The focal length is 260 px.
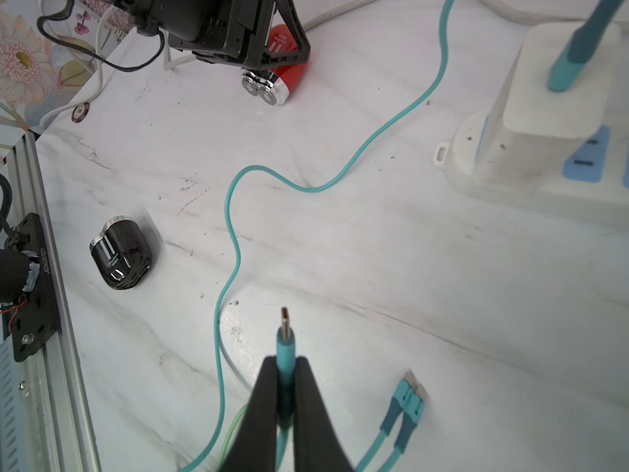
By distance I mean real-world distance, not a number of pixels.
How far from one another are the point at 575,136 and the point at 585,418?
0.140 metres

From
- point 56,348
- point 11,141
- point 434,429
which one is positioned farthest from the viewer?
point 11,141

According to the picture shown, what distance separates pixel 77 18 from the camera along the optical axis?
1.331ft

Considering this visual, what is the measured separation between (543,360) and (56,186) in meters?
0.588

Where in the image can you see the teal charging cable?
(285, 347)

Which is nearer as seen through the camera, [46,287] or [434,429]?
[434,429]

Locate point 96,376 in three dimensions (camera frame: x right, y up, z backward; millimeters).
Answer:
(-232, -138, -259)

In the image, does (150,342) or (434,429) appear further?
(150,342)

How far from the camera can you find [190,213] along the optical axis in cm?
27.5

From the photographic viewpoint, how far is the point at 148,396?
9.30 inches

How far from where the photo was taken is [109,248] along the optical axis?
0.825ft

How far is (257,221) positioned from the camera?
248 mm

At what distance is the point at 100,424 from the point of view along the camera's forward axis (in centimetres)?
24.3

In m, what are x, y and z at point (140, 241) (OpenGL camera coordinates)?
(-0.188, -0.005, -0.264)

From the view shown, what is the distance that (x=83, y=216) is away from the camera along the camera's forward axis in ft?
1.080

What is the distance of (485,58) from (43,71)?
2.220 ft

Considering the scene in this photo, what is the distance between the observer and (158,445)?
22.2cm

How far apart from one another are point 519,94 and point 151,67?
45.2 cm
